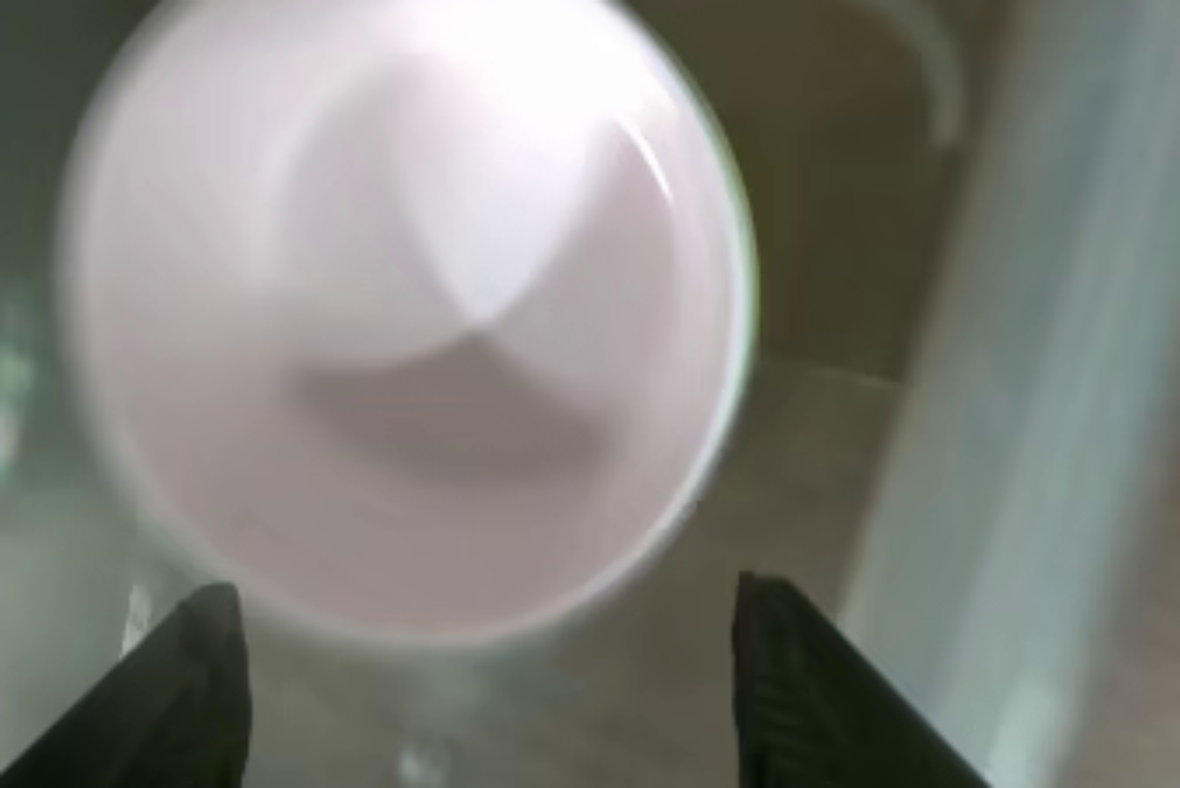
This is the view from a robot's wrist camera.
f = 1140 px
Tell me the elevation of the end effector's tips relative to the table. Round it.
Around 15 centimetres
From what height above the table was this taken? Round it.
Around 24 centimetres
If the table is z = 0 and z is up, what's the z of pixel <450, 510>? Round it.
Around 4 centimetres
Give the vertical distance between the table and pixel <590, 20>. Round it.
Around 7 centimetres
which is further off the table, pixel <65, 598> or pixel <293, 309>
Pixel <293, 309>
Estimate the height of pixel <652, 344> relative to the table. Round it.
Around 3 centimetres
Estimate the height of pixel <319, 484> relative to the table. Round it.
Around 5 centimetres
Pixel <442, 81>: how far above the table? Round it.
Around 3 centimetres
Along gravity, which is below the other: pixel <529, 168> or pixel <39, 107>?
Pixel <39, 107>
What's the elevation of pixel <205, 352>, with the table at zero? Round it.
Around 5 centimetres
